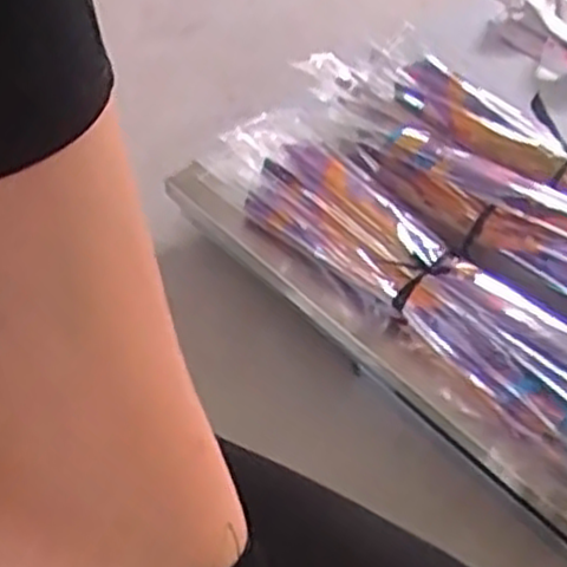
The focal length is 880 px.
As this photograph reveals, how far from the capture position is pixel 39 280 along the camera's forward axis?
0.237 metres

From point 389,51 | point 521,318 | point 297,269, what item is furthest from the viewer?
point 389,51

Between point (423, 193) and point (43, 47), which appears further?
point (423, 193)

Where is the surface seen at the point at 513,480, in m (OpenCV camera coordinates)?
(0.263, 0.226, 1.008)

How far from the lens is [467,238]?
3.721 ft

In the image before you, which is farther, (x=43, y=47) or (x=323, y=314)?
(x=323, y=314)

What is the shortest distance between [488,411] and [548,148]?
401mm

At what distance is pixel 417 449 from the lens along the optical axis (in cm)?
116.7

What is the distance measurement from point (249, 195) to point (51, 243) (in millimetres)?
934

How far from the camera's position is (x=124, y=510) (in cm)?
26.8

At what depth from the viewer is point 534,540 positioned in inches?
41.87

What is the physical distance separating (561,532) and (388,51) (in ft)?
2.314

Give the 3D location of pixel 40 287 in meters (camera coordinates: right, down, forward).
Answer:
(-0.066, 0.001, 0.238)

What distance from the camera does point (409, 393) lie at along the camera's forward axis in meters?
1.070

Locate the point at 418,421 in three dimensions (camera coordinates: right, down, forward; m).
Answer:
(0.169, 0.172, 1.095)

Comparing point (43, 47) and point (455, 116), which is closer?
point (43, 47)

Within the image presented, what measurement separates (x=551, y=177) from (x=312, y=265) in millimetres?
343

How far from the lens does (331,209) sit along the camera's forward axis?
1111mm

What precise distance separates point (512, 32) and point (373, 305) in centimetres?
66.9

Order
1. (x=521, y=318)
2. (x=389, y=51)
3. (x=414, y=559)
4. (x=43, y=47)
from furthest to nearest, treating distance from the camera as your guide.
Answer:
(x=389, y=51)
(x=521, y=318)
(x=414, y=559)
(x=43, y=47)

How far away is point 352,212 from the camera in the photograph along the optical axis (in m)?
1.108

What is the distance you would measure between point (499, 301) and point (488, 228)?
106mm

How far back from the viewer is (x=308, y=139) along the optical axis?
1.177 m
